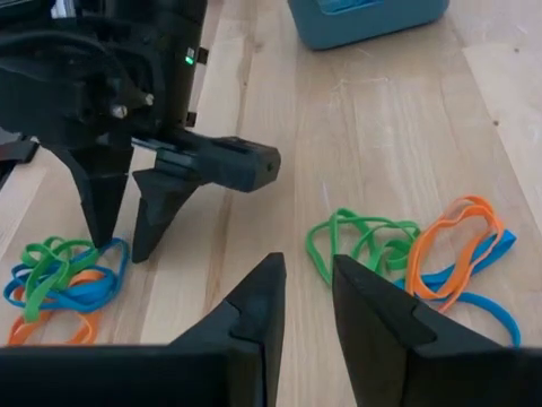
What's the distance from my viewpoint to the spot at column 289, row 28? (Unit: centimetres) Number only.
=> 38.0
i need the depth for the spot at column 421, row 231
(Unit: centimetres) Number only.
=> 21.6
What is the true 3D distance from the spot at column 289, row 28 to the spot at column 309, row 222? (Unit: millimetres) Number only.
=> 240
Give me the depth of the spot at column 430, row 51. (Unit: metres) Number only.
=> 0.308
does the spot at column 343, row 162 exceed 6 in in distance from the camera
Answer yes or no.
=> Yes
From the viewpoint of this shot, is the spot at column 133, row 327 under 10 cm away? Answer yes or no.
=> No
